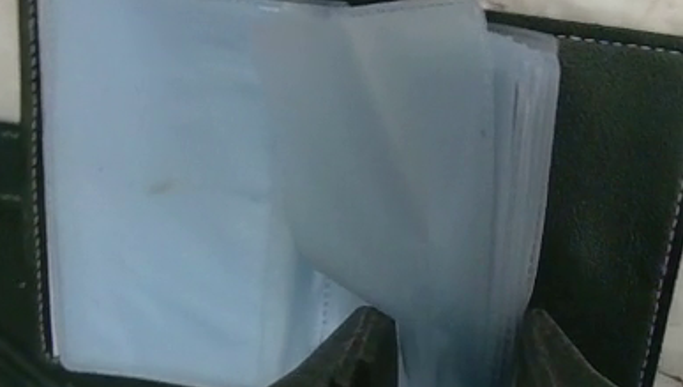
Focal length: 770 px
<question>please estimate depth for point <16, 299>
Give it in cm. Leave out the unit.</question>
<answer>22.0</answer>
<question>Distance from camera to point <479, 175>: does it exceed 30 centimetres?</question>
<answer>No.</answer>
<question>How far back from point <600, 48> is point <22, 122> along the optical axis? Give it in cm. Leave out the unit.</question>
<answer>4.3</answer>
<question>dist point <22, 122> to point <59, 320>? Give it in cm. Leave out the unit.</question>
<answer>5.1</answer>
<question>Is the camera more than 8.9 centimetres away from point <276, 338>?</question>
<answer>Yes.</answer>
<question>Depth estimate for point <59, 320>, please. Give it in cm. Leave out the unit.</question>
<answer>21.2</answer>
